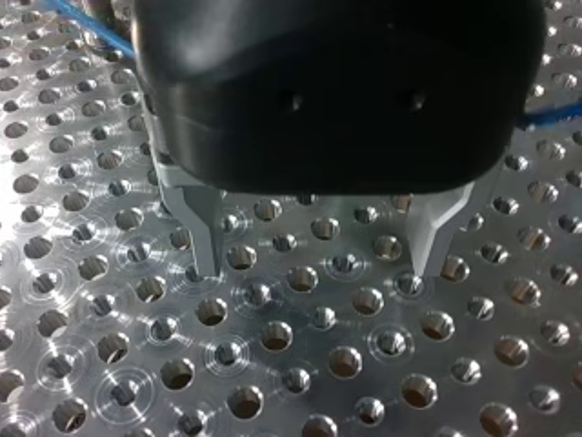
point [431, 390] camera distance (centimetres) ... 14.5
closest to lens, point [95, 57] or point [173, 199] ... point [173, 199]
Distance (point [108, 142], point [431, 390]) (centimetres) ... 13.7
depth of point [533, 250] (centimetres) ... 17.0
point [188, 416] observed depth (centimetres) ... 14.1
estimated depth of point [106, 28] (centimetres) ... 22.6
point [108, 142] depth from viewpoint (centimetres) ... 19.9
